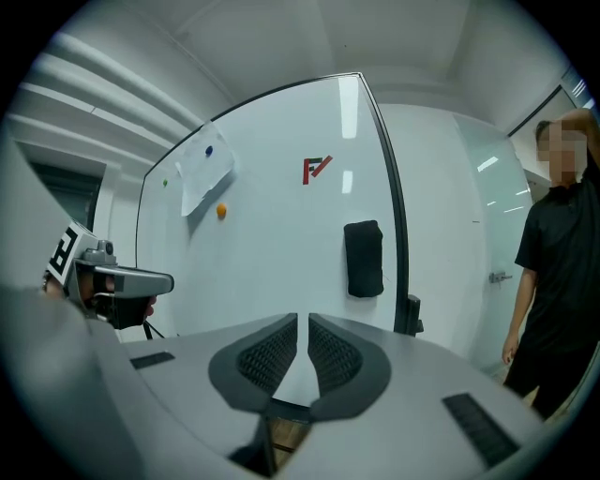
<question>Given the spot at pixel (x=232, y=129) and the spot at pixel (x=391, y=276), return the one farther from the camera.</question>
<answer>the spot at pixel (x=232, y=129)</answer>
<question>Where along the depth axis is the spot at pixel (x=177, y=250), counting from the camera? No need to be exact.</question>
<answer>37 cm</answer>
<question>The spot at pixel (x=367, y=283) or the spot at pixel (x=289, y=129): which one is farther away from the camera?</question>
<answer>the spot at pixel (x=289, y=129)</answer>
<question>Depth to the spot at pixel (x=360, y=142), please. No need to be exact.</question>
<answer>23 cm</answer>
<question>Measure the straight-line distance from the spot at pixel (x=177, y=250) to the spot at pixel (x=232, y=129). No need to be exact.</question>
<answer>42 cm</answer>
